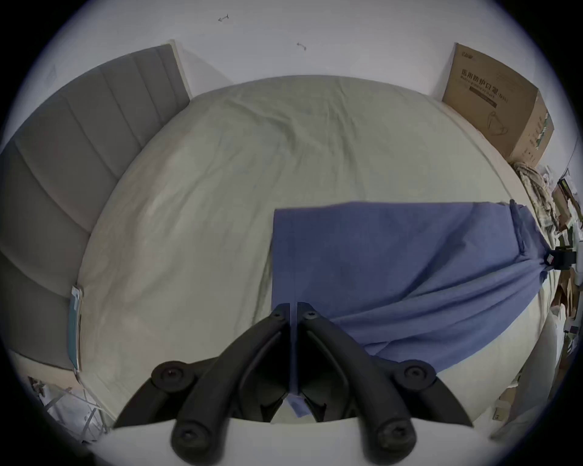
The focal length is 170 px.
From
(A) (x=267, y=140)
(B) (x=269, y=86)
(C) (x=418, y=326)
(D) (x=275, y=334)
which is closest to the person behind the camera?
(D) (x=275, y=334)

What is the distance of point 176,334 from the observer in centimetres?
12.5

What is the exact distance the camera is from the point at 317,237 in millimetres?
168

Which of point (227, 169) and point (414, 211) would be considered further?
point (227, 169)

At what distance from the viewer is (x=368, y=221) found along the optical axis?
0.17 metres

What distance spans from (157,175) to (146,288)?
0.732 ft

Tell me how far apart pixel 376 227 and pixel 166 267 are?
0.24 metres

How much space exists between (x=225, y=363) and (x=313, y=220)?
0.15 meters

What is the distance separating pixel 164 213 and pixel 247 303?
180mm

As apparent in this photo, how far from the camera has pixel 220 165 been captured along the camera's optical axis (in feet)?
0.79

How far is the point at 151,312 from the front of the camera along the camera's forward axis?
13.5 centimetres

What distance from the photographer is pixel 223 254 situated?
166 millimetres

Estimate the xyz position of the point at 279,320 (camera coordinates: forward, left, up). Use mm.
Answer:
(86, 6, -47)

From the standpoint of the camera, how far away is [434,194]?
0.19 m

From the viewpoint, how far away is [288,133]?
0.27 m

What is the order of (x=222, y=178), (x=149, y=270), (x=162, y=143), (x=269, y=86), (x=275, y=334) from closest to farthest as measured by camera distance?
(x=275, y=334) → (x=149, y=270) → (x=222, y=178) → (x=162, y=143) → (x=269, y=86)

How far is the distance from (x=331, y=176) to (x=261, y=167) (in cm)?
9.7

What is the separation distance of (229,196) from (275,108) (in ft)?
0.97

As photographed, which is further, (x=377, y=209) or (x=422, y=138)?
(x=422, y=138)

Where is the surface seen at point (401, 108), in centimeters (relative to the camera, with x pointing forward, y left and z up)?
(36.8, -33.8, 38.7)

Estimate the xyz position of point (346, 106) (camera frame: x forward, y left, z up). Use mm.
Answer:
(345, -138, 324)

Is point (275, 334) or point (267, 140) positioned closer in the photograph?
point (275, 334)

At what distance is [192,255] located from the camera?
0.17 meters
